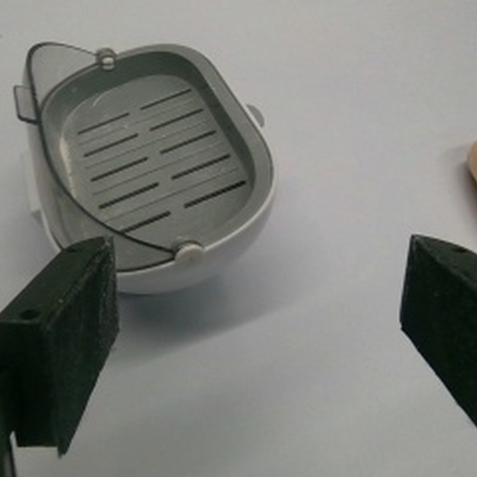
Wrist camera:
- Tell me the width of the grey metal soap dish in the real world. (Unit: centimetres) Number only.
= 9.7
